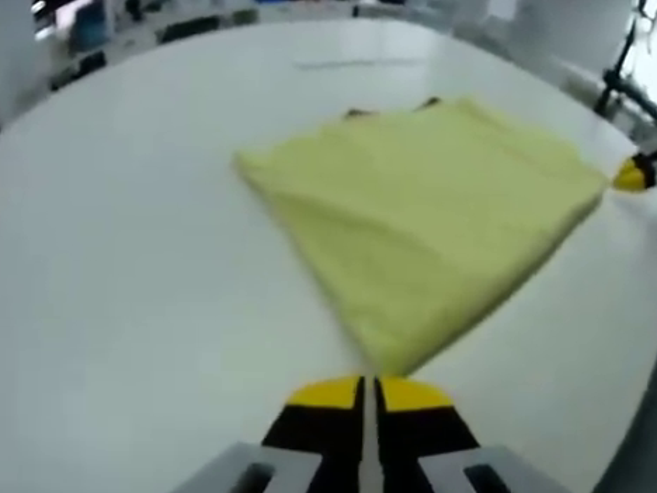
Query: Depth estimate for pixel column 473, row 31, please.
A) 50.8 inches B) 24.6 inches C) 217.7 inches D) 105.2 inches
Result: D
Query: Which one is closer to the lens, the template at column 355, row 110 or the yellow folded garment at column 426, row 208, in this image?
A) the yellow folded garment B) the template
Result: A
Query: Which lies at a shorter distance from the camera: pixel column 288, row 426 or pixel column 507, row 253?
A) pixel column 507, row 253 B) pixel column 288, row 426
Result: B
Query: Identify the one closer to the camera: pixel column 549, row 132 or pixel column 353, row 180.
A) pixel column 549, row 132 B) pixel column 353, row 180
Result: B
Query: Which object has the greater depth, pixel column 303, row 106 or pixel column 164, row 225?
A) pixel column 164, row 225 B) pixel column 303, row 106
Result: B
